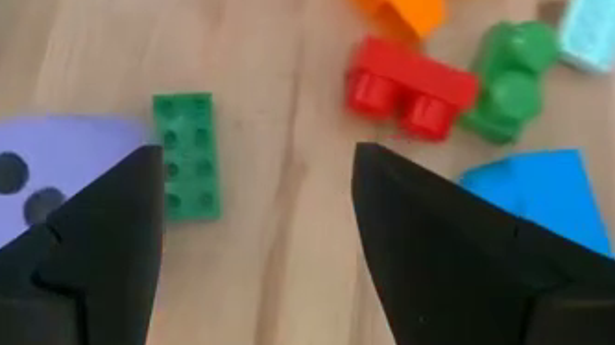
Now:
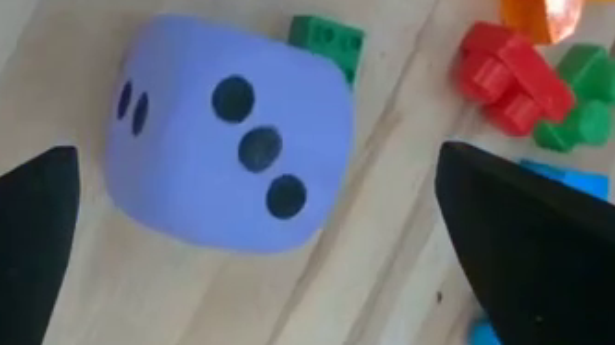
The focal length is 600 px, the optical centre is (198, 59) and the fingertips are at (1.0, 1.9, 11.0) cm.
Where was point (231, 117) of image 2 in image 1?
[8, 189]
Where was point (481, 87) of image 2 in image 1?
[368, 104]
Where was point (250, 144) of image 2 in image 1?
[33, 207]
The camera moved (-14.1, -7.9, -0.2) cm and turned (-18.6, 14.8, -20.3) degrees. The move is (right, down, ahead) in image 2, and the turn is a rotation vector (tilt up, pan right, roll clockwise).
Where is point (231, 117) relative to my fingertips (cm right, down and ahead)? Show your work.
Same point in image 1: (8, 189)
Lens distortion: small
Without the rotation = (8, 189) rotated by (18.6, -14.8, 20.3) degrees = (-184, -115)
Parallax in x = -184 - 231 = -415 px
Pixels from centre = -184 - 198 = -382 px
Depth = (focal length × move right - pixels from centre × move ahead) / parallax = (600 × (-14.1) - (-382) × (-0.2)) / (-415) = (-8460 - 76.4) / (-415) = -8536.4 / (-415) = 20.6 cm
Right of the camera = (x - centre x) × depth / focal length = (231 - 198) × 20.6 / 600 = 1.1 cm
Down from the camera = (y - centre y) × depth / focal length = (117 - 59) × 20.6 / 600 = 2.0 cm
Offset = (right, down, depth) - fingertips = (1.1, 2.0, 20.6) - (1.0, 1.9, 11.0) = (0.1, 0.1, 9.6) cm
If I closed now, would that point be between the fingertips? no
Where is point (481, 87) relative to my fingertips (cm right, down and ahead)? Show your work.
Same point in image 1: (368, 104)
Lens distortion: small
Without the rotation = (368, 104) rotated by (18.6, -14.8, 20.3) degrees = (221, -60)
Parallax in x = 221 - 481 = -260 px
Pixels from centre = 221 - 198 = 23 px
Depth = (focal length × move right - pixels from centre × move ahead) / parallax = (600 × (-14.1) - 23 × (-0.2)) / (-260) = (-8460 - (-4.6)) / (-260) = -8455.4 / (-260) = 32.5 cm
Right of the camera = (x - centre x) × depth / focal length = (481 - 198) × 32.5 / 600 = 15.3 cm
Down from the camera = (y - centre y) × depth / focal length = (87 - 59) × 32.5 / 600 = 1.5 cm
Offset = (right, down, depth) - fingertips = (15.3, 1.5, 32.5) - (1.0, 1.9, 11.0) = (14.3, -0.4, 21.5) cm
If I closed now, would that point be between the fingertips? no
